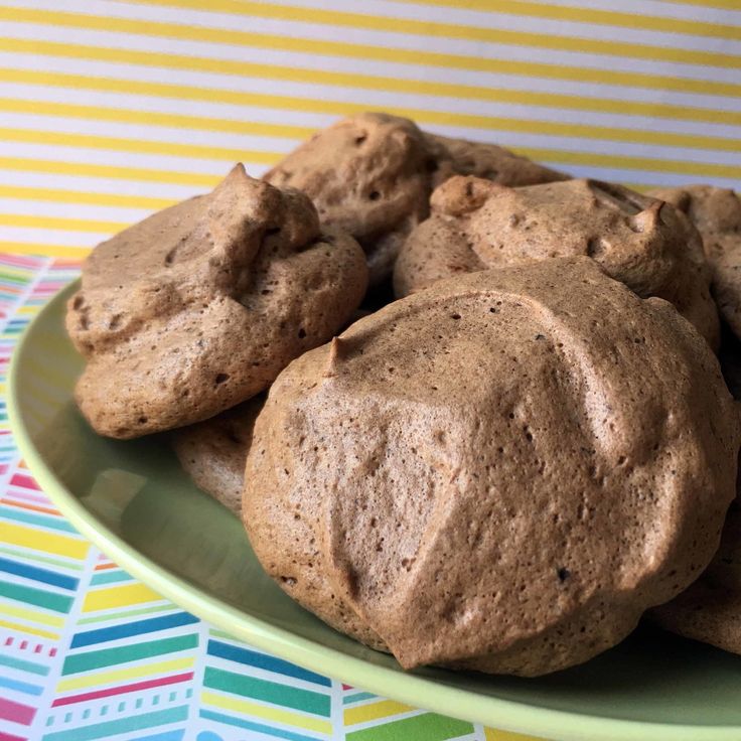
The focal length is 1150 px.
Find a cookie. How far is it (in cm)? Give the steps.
Location: (563, 232)
Opposite edges: (415, 229), (702, 256)
Size in the image = sqrt((702 - 415)^2 + (256 - 229)^2) = 288 px
Actual size: about 6.0 cm
Depth = focal length * actual size / size in the image = 1150 * 6.0 / 288 = 24.0 cm
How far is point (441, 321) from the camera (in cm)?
21.3
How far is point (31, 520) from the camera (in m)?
0.266
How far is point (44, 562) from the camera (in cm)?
25.3
